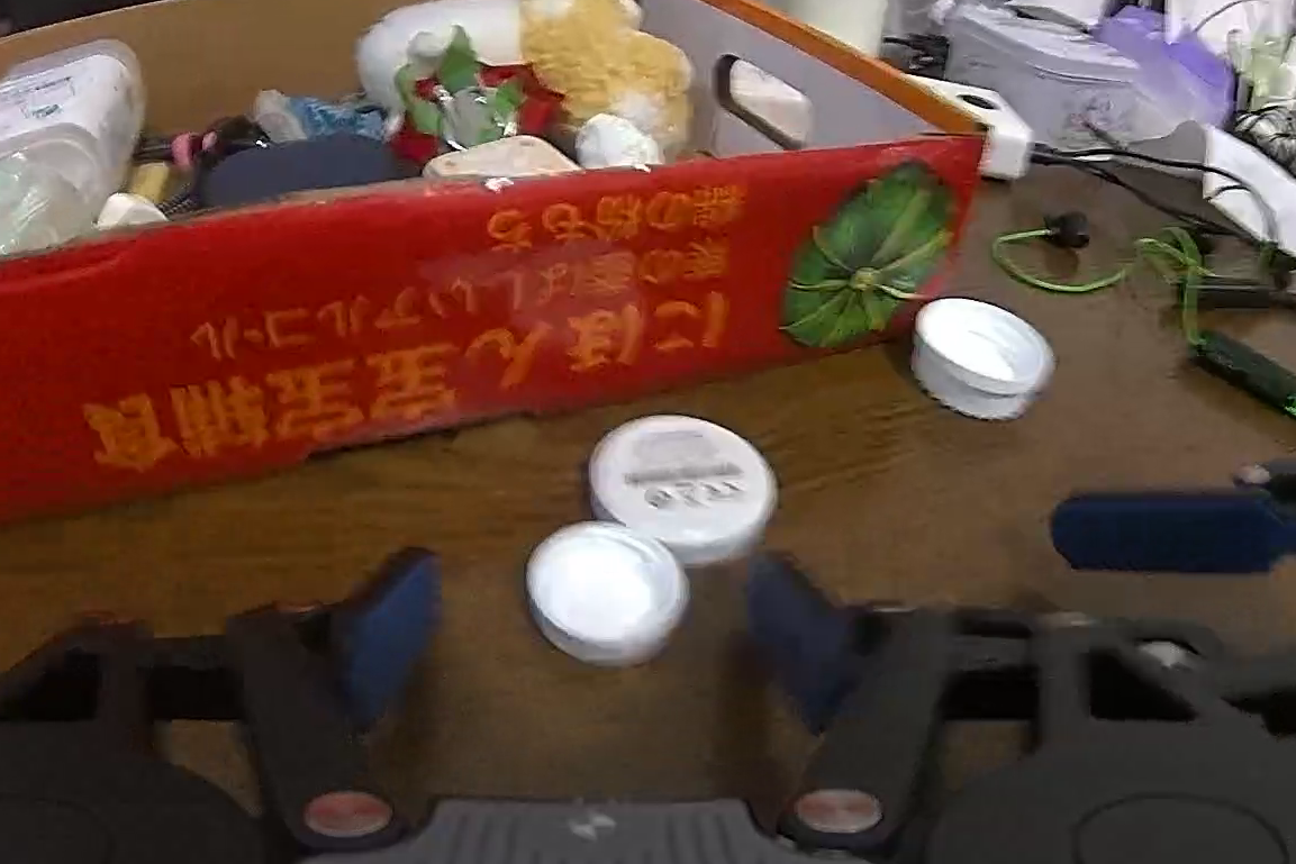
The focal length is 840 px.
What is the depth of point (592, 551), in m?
0.165
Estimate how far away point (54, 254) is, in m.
0.132
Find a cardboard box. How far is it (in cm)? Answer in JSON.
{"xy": [213, 347], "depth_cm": 15.7}
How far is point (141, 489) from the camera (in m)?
0.172
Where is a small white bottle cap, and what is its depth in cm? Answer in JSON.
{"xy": [674, 480], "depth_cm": 18.4}
